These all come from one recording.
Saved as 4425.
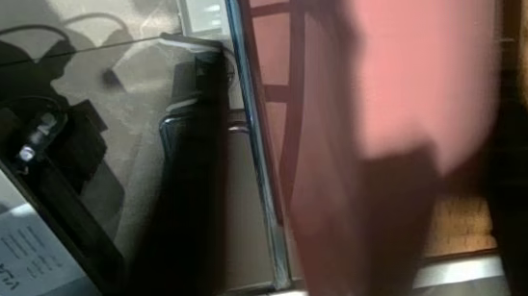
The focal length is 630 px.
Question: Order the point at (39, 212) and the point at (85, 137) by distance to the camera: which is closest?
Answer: point at (39, 212)

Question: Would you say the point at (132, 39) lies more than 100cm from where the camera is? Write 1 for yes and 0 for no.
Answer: 0

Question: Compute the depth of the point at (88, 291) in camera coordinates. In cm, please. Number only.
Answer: 66.0

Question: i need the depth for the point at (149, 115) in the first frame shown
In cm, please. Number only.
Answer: 73.4

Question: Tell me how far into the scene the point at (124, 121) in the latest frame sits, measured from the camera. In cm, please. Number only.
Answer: 74.0

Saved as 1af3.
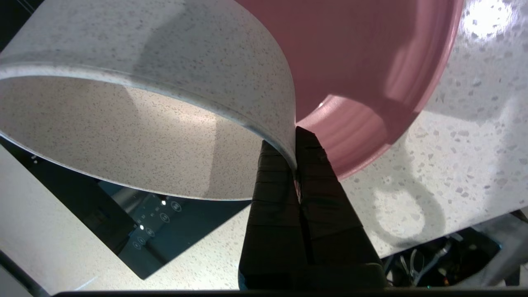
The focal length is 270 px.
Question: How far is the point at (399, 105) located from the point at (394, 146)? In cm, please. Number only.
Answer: 3.4

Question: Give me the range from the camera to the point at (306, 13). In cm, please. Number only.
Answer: 14.7

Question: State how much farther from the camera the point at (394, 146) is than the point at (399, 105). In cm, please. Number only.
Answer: 2.4

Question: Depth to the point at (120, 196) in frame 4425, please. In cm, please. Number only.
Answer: 77.7

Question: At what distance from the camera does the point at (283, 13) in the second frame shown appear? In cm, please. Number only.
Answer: 15.1

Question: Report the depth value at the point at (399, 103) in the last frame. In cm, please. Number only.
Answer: 14.3

